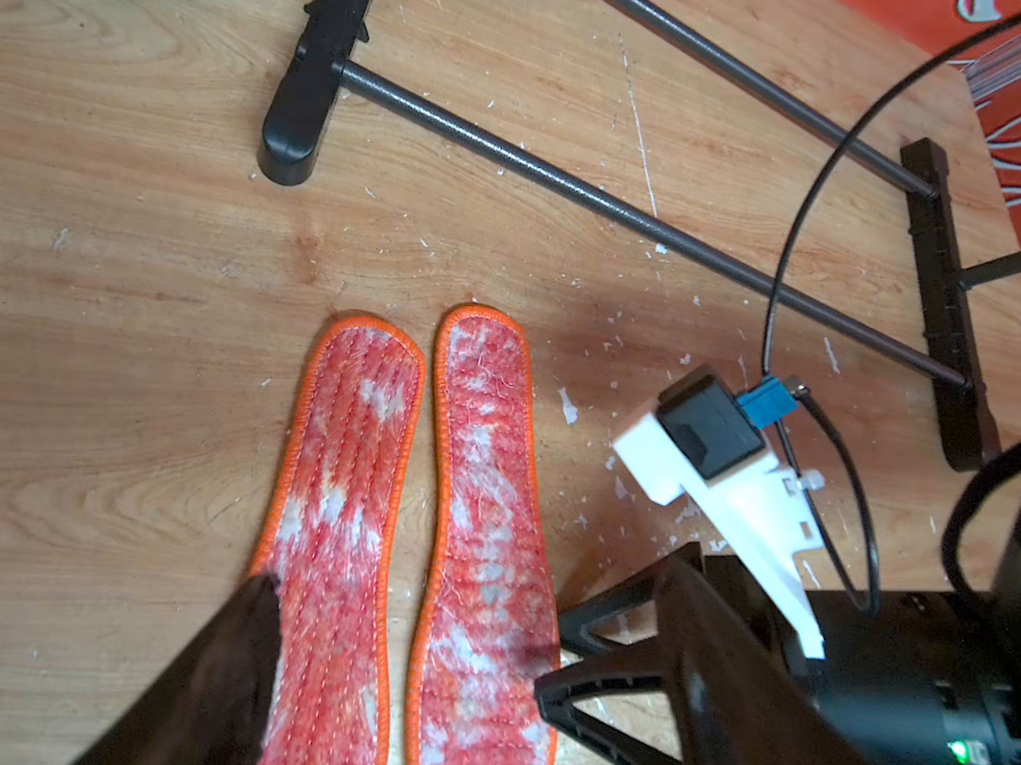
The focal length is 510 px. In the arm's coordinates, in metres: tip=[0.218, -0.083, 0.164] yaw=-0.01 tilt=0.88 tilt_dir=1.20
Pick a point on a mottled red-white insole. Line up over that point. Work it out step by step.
Mottled red-white insole: pixel (331, 517)
Going straight down, the gripper lands at: (318, 542)
Offset right in the picture ≈ 0.005 m
Offset up in the picture ≈ 0.010 m
Picture right, in the arm's axes = (cos(yaw), sin(yaw)) = (cos(-0.01), sin(-0.01)) = (1.000, -0.010)
Picture up, in the arm's axes = (-sin(yaw), cos(yaw)) = (0.010, 1.000)
Move = offset right × picture right + offset up × picture up = 0.005 × (1.000, -0.010) + 0.010 × (0.010, 1.000) = (0.005, 0.010) m
Goal = tip + move = (0.218, -0.083) + (0.005, 0.010) = (0.223, -0.073) m
Length of the move = √(0.005² + 0.010²) = 0.011 m
Lined up before the move (within 0.02 m)? 0.011 < 0.02, so yes
